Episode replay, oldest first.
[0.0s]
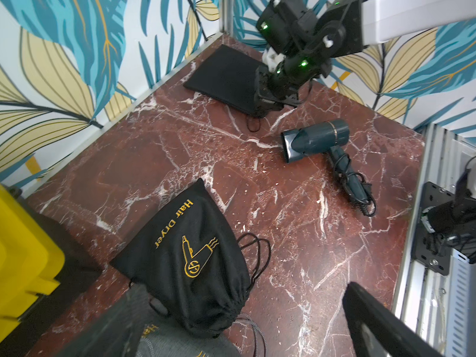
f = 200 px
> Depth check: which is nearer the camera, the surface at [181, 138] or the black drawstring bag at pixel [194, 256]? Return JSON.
{"result": "black drawstring bag at pixel [194, 256]"}
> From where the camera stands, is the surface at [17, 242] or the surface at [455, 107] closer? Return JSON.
{"result": "surface at [17, 242]"}
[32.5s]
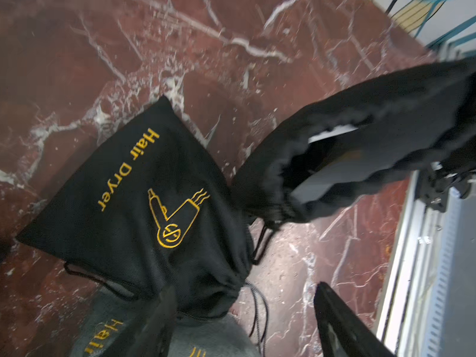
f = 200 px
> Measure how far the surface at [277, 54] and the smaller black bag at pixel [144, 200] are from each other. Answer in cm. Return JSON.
{"result_cm": 31.8}
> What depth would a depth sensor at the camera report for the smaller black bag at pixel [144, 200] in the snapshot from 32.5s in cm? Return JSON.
{"result_cm": 20.2}
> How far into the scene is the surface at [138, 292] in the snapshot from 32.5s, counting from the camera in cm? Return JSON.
{"result_cm": 20.5}
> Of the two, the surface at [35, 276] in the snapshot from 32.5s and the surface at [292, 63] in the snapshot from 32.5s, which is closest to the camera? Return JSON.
{"result": "surface at [35, 276] in the snapshot from 32.5s"}
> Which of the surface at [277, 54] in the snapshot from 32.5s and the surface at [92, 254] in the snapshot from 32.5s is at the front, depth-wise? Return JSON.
{"result": "surface at [92, 254] in the snapshot from 32.5s"}
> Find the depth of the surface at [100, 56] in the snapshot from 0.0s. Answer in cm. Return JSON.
{"result_cm": 44.0}
